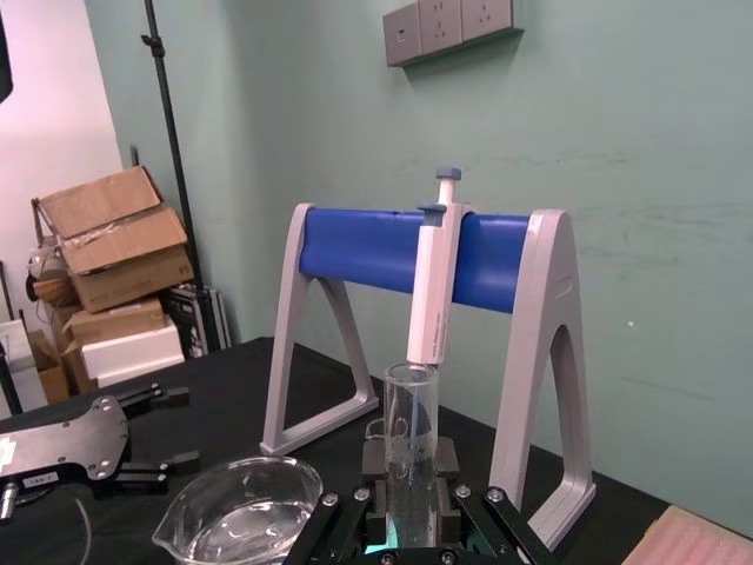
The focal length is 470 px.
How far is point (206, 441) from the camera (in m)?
0.57
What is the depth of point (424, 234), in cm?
33.6
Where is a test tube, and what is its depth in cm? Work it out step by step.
Pixel: (412, 383)
Edge pixels: (386, 454), (434, 455)
Size in the image = √((434 − 386)² + (455 − 454)²) = 48 px
Real size ≈ 1.6 cm
Distance = focal length × real size ÷ size in the image = 470 × 1.6 ÷ 48 = 15.7 cm
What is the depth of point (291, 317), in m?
0.50
